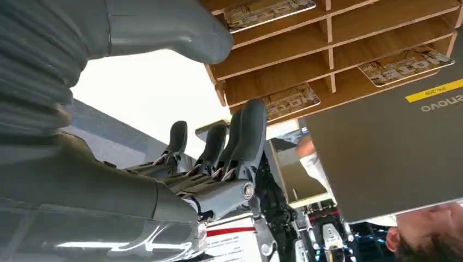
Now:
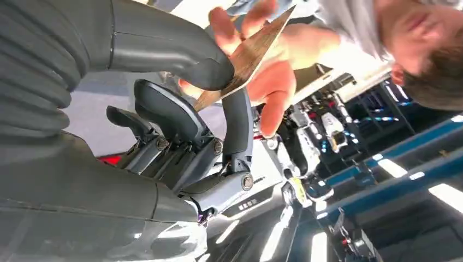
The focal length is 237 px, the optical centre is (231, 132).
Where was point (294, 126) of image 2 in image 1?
[293, 234]
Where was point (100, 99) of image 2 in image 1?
[115, 148]
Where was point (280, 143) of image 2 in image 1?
[275, 251]
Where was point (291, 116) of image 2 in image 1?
[293, 222]
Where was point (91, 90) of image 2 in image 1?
[111, 139]
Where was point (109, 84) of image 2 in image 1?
[129, 138]
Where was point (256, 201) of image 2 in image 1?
out of view
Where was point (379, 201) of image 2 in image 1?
out of view
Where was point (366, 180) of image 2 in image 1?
out of view
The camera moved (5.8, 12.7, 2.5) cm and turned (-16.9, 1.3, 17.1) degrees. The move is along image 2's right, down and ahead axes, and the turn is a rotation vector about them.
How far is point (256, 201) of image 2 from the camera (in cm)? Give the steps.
Same point in image 1: out of view, so can't triangulate
Estimated depth: about 593.6 cm
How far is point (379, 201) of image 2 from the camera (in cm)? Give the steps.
Same point in image 1: out of view, so can't triangulate
Estimated depth: about 328.1 cm
